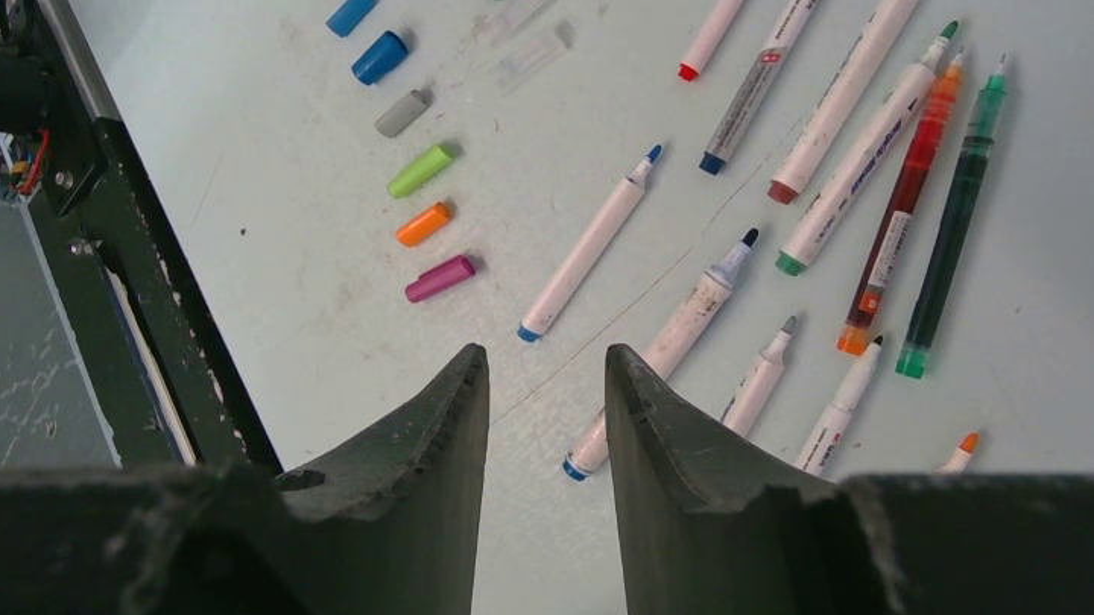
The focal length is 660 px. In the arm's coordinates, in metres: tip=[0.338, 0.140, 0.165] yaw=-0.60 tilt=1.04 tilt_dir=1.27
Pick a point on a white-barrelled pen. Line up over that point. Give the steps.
White-barrelled pen: pixel (758, 384)
Going straight down, the gripper lands at: (709, 345)
Gap right in the picture ≈ 0.021 m
Gap up in the picture ≈ -0.016 m
Picture right, in the arm's axes = (cos(yaw), sin(yaw)) = (cos(-0.60), sin(-0.60)) = (0.825, -0.565)
Picture up, in the arm's axes = (-sin(yaw), cos(yaw)) = (0.565, 0.825)
Move = gap right × picture right + gap up × picture up = 0.021 × (0.825, -0.565) + (-0.016) × (0.565, 0.825) = (0.008, -0.025) m
Goal = tip + move = (0.338, 0.140) + (0.008, -0.025) = (0.346, 0.115) m
Distance to move = √(0.008² + (-0.025)²) = 0.026 m
Lined up already (within 0.02 m)? 0.026 ≥ 0.02, so no
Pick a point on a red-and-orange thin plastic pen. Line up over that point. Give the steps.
Red-and-orange thin plastic pen: pixel (853, 340)
Going straight down, the gripper lands at: (709, 345)
Gap right in the picture ≈ 0.057 m
Gap up in the picture ≈ 0.002 m
Picture right, in the arm's axes = (cos(yaw), sin(yaw)) = (cos(-0.60), sin(-0.60)) = (0.825, -0.565)
Picture up, in the arm's axes = (-sin(yaw), cos(yaw)) = (0.565, 0.825)
Move = gap right × picture right + gap up × picture up = 0.057 × (0.825, -0.565) + 0.002 × (0.565, 0.825) = (0.048, -0.031) m
Goal = tip + move = (0.338, 0.140) + (0.048, -0.031) = (0.386, 0.109) m
Distance to move = √(0.048² + (-0.031)²) = 0.057 m
Lined up already (within 0.02 m)? 0.057 ≥ 0.02, so no
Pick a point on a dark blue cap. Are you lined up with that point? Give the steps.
Dark blue cap: pixel (388, 52)
Going straight down, the gripper lands at: (709, 345)
Gap right in the picture ≈ -0.171 m
Gap up in the picture ≈ 0.163 m
Picture right, in the arm's axes = (cos(yaw), sin(yaw)) = (cos(-0.60), sin(-0.60)) = (0.825, -0.565)
Picture up, in the arm's axes = (-sin(yaw), cos(yaw)) = (0.565, 0.825)
Move = gap right × picture right + gap up × picture up = -0.171 × (0.825, -0.565) + 0.163 × (0.565, 0.825) = (-0.049, 0.231) m
Goal = tip + move = (0.338, 0.140) + (-0.049, 0.231) = (0.289, 0.371) m
Distance to move = √((-0.049)² + 0.231²) = 0.236 m
Lined up (within 0.02 m)? 0.236 ≥ 0.02, so no
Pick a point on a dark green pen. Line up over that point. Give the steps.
Dark green pen: pixel (979, 141)
Going straight down, the gripper lands at: (709, 345)
Gap right in the picture ≈ 0.103 m
Gap up in the picture ≈ 0.074 m
Picture right, in the arm's axes = (cos(yaw), sin(yaw)) = (cos(-0.60), sin(-0.60)) = (0.825, -0.565)
Picture up, in the arm's axes = (-sin(yaw), cos(yaw)) = (0.565, 0.825)
Move = gap right × picture right + gap up × picture up = 0.103 × (0.825, -0.565) + 0.074 × (0.565, 0.825) = (0.127, 0.003) m
Goal = tip + move = (0.338, 0.140) + (0.127, 0.003) = (0.465, 0.143) m
Distance to move = √(0.127² + 0.003²) = 0.127 m
Lined up already (within 0.02 m)? 0.127 ≥ 0.02, so no
